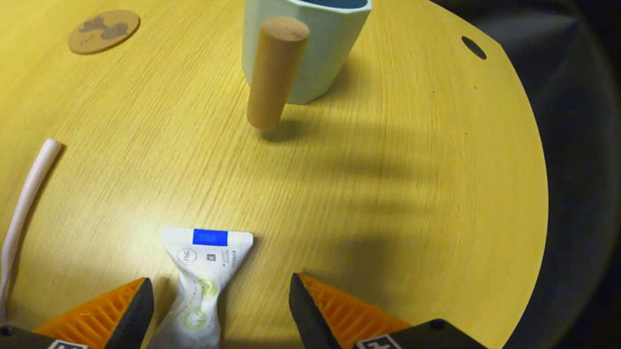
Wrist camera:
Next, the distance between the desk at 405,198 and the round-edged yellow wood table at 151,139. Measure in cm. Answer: 19.5cm
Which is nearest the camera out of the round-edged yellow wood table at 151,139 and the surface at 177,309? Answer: the surface at 177,309
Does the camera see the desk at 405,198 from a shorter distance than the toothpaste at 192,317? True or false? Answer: false
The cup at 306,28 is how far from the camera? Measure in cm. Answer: 10.5cm
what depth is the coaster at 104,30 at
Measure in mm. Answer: 180mm
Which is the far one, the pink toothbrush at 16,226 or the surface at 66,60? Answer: the surface at 66,60
